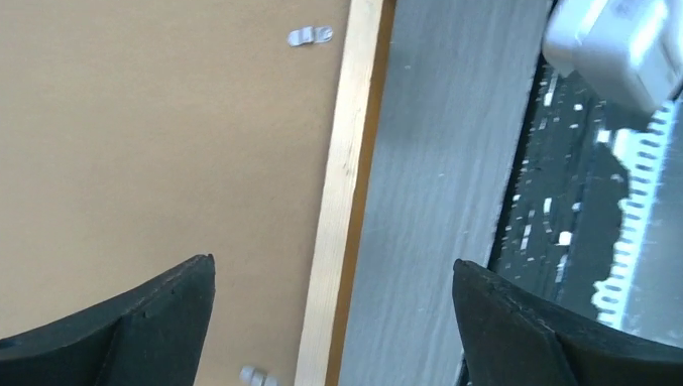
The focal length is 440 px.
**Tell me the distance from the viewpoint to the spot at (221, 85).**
Around 24.0 cm

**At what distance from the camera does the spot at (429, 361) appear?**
Around 37.0 cm

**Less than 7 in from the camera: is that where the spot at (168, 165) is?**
No

